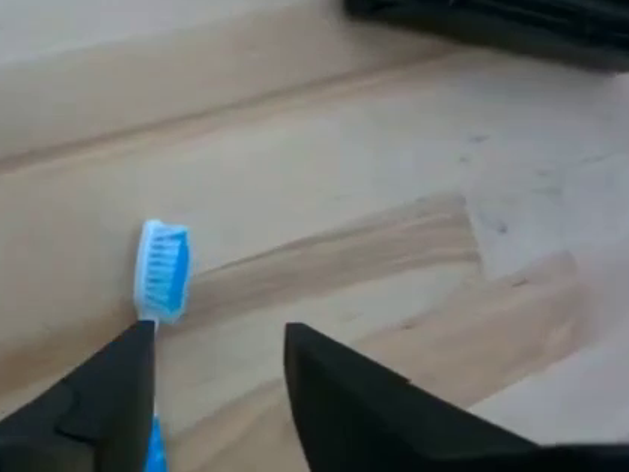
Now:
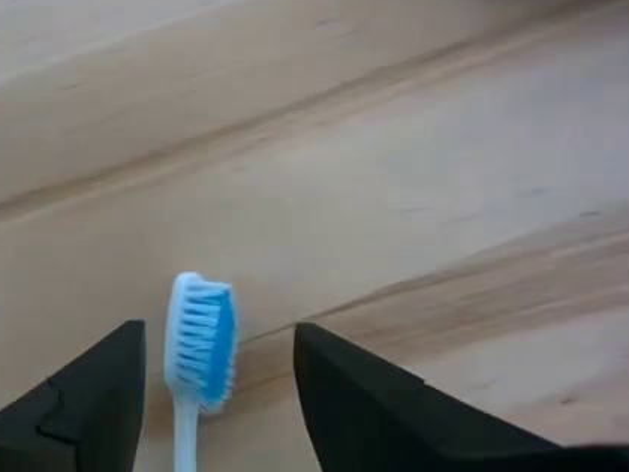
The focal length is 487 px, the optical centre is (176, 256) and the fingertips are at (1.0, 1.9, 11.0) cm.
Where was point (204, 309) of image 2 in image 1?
[167, 245]
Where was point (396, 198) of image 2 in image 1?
[296, 179]
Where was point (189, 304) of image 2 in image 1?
[156, 242]
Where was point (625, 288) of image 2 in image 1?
[443, 250]
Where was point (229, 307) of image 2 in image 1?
[186, 244]
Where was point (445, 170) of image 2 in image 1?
[329, 162]
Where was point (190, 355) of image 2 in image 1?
[156, 279]
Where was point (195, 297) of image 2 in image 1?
[160, 236]
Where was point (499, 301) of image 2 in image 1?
[365, 256]
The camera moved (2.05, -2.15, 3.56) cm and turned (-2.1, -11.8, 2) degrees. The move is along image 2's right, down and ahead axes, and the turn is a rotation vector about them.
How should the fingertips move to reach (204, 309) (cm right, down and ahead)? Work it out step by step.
In image 1: (167, 245)
Lens distortion: small
Without the rotation = (167, 245) rotated by (2.1, 11.8, -2) degrees = (268, 225)
Parallax in y = 225 - 309 = -84 px
Pixels from centre = 225 - 256 = -31 px
Depth = (focal length * move down - pixels from centre * move ahead) / parallax = (487 * (-2.15) - (-31) * 3.56) / (-84) = (-1047.05 - (-110.36)) / (-84) = -936.69 / (-84) = 11.2 cm
Right of the camera = (x - centre x) * depth / focal length = (204 - 176) * 11.2 / 487 = 0.6 cm
Down from the camera = (y - centre y) * depth / focal length = (309 - 256) * 11.2 / 487 = 1.2 cm
From the fingertips = (right, down, depth) - fingertips = (0.6, 1.2, 11.2) - (1.0, 1.9, 11.0) = (-0.4, -0.7, 0.2) cm
Between the fingers? yes
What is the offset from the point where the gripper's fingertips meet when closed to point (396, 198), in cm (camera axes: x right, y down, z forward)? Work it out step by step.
In image 1: (296, 179)
Lens distortion: small
Without the rotation = (296, 179) rotated by (2.1, 11.8, -2) degrees = (408, 148)
Parallax in y = 148 - 198 = -50 px
Pixels from centre = 148 - 256 = -108 px
Depth = (focal length * move down - pixels from centre * move ahead) / parallax = (487 * (-2.15) - (-108) * 3.56) / (-50) = (-1047.05 - (-384.48)) / (-50) = -662.57 / (-50) = 13.3 cm
Right of the camera = (x - centre x) * depth / focal length = (396 - 176) * 13.3 / 487 = 6.0 cm
Down from the camera = (y - centre y) * depth / focal length = (198 - 256) * 13.3 / 487 = -1.6 cm
From the fingertips = (right, down, depth) - fingertips = (6.0, -1.6, 13.3) - (1.0, 1.9, 11.0) = (5.0, -3.5, 2.3) cm
Between the fingers? no
